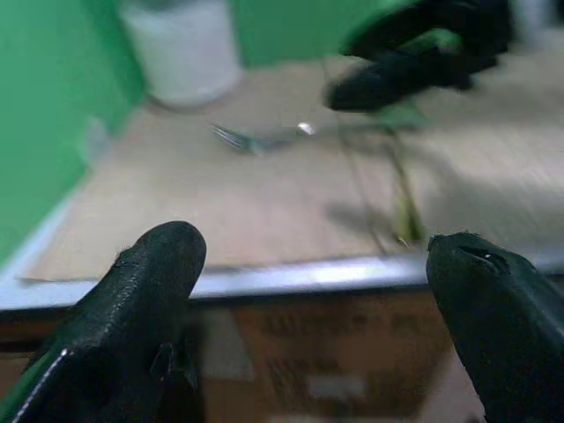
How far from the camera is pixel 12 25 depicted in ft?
0.865

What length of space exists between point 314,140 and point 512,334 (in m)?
0.275

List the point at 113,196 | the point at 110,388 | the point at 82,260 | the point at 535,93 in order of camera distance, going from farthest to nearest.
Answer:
1. the point at 535,93
2. the point at 113,196
3. the point at 82,260
4. the point at 110,388

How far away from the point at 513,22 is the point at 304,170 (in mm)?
166

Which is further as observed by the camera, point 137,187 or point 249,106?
point 249,106

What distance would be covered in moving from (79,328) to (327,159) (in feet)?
0.864

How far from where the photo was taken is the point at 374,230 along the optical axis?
0.241 meters

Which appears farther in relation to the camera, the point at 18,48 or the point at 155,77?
the point at 155,77

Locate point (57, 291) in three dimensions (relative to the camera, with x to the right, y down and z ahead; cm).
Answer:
(-15.1, 5.2, 23.6)

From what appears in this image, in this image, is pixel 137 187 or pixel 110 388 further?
pixel 137 187

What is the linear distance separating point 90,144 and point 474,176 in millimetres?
334

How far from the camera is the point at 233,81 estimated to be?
0.412 meters

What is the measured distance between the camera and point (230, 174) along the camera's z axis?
0.305 m

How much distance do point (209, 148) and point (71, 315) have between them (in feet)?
0.948

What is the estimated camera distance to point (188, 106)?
1.287 feet

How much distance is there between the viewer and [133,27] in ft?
1.122

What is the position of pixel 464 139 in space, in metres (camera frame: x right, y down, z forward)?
(0.152, -0.061, 0.300)

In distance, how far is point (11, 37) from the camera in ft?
0.861

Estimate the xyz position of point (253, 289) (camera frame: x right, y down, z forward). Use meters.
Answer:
(-0.020, 0.048, 0.221)

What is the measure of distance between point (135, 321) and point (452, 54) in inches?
8.02

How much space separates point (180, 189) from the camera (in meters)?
0.297

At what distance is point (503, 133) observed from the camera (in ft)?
0.990

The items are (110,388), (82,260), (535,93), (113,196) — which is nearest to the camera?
(110,388)
